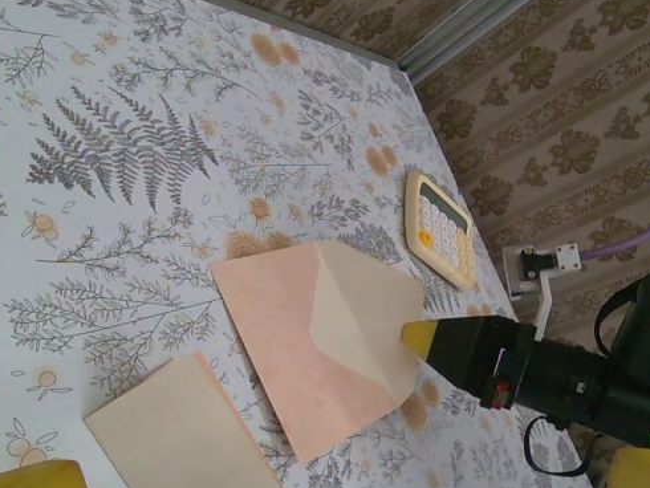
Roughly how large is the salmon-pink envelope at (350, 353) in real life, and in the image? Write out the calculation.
True size ≈ 16.5 cm
Edges: (299, 245), (380, 417)
Size in pixels = √((380 − 299)² + (417 − 245)²) = 190 px
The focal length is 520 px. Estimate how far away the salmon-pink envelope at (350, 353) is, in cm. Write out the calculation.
Depth = focal length × true size / size in pixels = 520 × 16.5 / 190 = 45.2 cm
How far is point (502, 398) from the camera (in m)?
0.370
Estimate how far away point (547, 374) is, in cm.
37.2
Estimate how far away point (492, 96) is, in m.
0.814
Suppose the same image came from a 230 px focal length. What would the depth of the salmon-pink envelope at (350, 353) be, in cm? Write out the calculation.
Depth = focal length × true size / size in pixels = 230 × 16.5 / 190 = 20.0 cm
